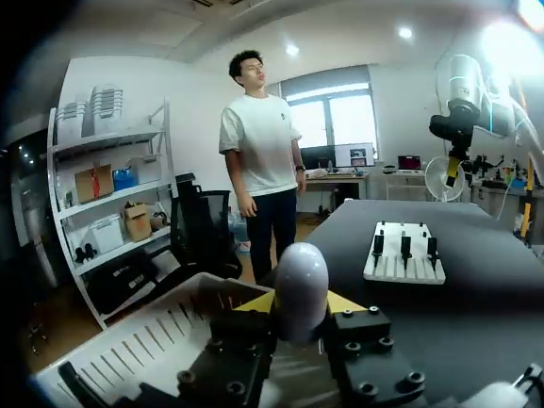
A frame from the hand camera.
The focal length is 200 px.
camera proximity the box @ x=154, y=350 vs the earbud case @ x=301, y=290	the earbud case
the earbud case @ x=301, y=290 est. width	24 millimetres
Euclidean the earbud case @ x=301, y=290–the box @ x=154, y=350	247 millimetres
